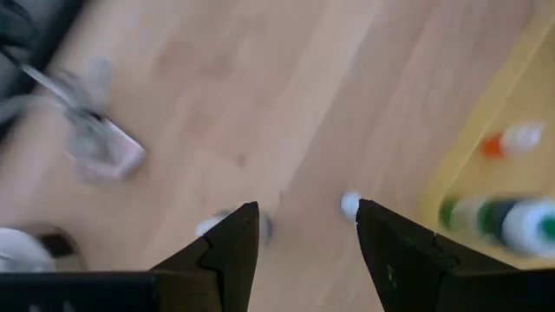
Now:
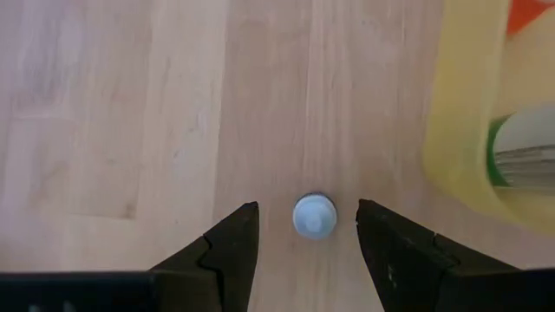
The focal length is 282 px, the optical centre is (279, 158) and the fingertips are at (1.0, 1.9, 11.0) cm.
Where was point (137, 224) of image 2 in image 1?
[243, 170]
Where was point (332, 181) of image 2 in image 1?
[366, 188]
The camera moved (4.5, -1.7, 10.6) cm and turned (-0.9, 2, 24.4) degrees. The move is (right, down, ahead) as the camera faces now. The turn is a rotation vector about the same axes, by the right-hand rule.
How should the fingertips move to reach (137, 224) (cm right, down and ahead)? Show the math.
In image 1: (243, 170)
Lens distortion: small
Without the rotation = (243, 170) rotated by (0.9, -2, -24.4) degrees = (241, 182)
Parallax in x = 241 - 137 = 104 px
Pixels from centre = 241 - 279 = -38 px
Depth = (focal length × move right - pixels from centre × move ahead) / parallax = (282 × 4.5 - (-38) × 10.6) / 104 = (1269 - (-402.8)) / 104 = 1671.8 / 104 = 16.1 cm
Right of the camera = (x - centre x) × depth / focal length = (137 - 279) × 16.1 / 282 = -8.1 cm
Down from the camera = (y - centre y) × depth / focal length = (224 - 158) × 16.1 / 282 = 3.8 cm
Offset = (right, down, depth) - fingertips = (-8.1, 3.8, 16.1) - (1.0, 1.9, 11.0) = (-9.1, 1.9, 5.1) cm
Between the fingers? no
